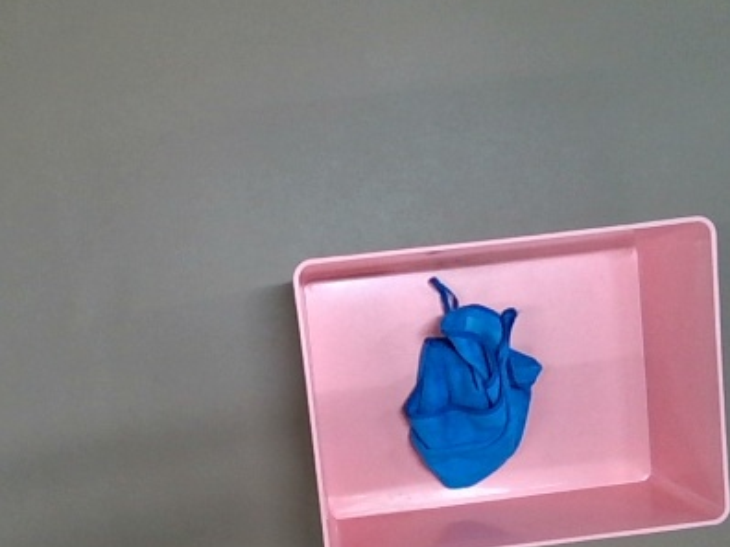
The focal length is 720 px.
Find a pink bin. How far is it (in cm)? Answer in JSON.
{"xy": [690, 395], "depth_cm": 60.1}
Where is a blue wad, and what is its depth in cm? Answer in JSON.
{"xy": [469, 404], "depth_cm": 61.5}
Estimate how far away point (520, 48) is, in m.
0.616
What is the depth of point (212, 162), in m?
0.621
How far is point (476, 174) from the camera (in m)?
0.628
